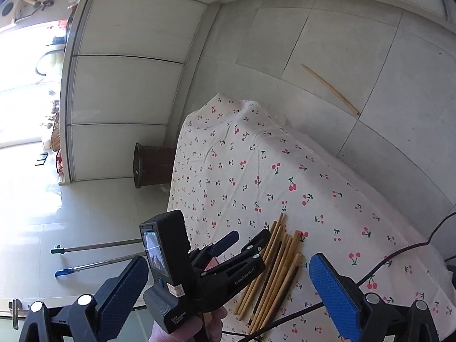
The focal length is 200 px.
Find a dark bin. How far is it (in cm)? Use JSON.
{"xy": [150, 165], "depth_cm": 99.3}
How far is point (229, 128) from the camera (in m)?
0.35
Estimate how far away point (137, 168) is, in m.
1.14
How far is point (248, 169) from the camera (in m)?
0.32
